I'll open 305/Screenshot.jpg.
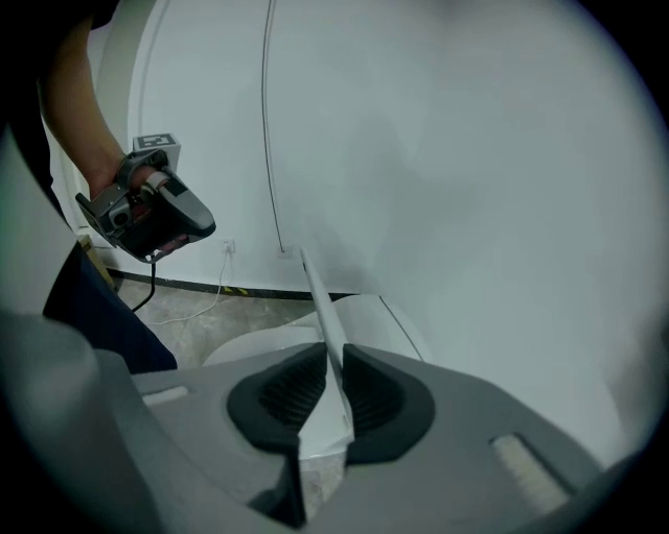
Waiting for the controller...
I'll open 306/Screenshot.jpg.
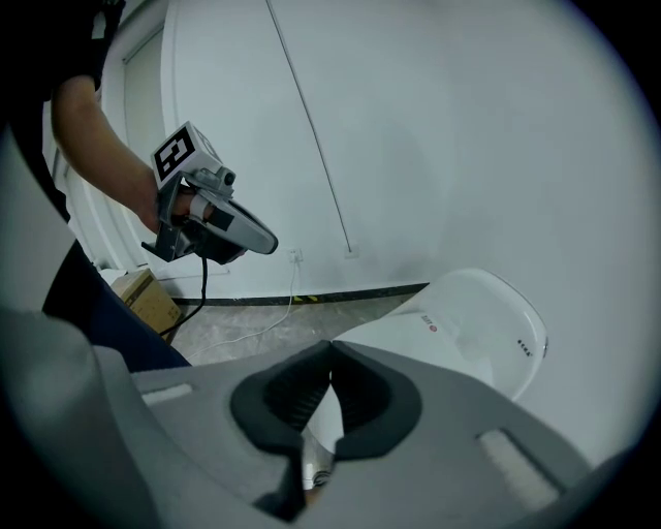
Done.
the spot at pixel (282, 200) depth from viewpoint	773 mm
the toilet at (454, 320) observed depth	388 mm
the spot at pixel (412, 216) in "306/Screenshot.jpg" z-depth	815 mm
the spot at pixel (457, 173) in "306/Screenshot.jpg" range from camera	650 mm
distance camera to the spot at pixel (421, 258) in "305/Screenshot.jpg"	656 mm
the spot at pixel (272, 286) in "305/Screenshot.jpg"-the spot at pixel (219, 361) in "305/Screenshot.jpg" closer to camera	The spot at pixel (219, 361) in "305/Screenshot.jpg"
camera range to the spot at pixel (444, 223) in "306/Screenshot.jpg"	829 mm
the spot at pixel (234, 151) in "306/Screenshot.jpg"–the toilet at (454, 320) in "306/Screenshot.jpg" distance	1164 mm
